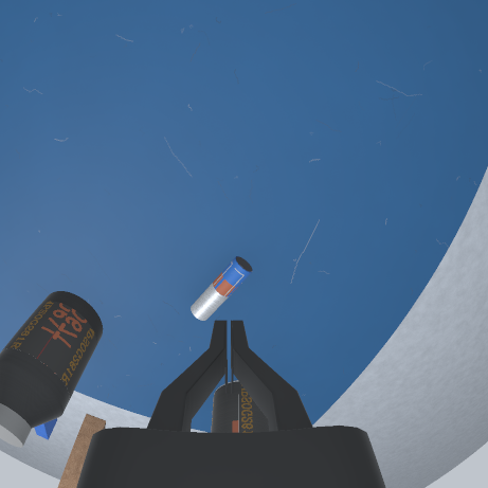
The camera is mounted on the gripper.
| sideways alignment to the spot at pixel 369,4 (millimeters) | 86 to the right |
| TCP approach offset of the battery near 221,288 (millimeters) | 33 |
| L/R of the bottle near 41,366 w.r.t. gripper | left |
